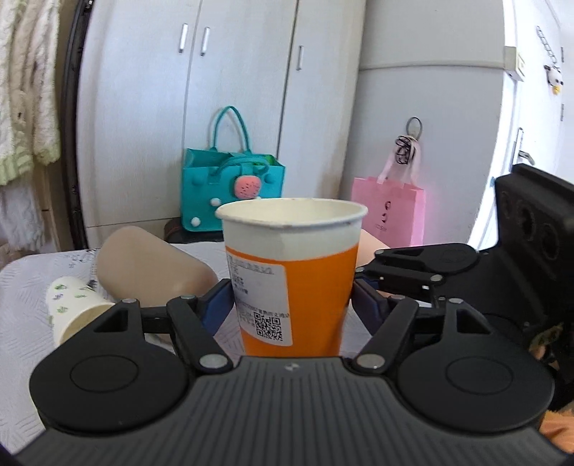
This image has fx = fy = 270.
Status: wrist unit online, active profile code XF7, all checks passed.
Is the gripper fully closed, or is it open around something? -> The gripper is open around a cup-like object between its fingers.
Estimate the true distance between the pink bag at pixel (390, 211) and the point at (381, 185). -> around 9.9 cm
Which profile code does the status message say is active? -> XF7
please estimate depth for the small cream paper cup at pixel (72, 308) -> around 12.4 cm
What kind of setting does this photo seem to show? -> It shows an indoor room with tall pale cabinets in the background.
Which one's nearer, the pink bag at pixel (390, 211) or the orange paper cup at pixel (305, 283)? -> the orange paper cup
Depth check: is the beige cup at pixel (150, 265) in front of the point at (324, 227) from the camera's point of view? -> nope
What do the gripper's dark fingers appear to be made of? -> Black plastic
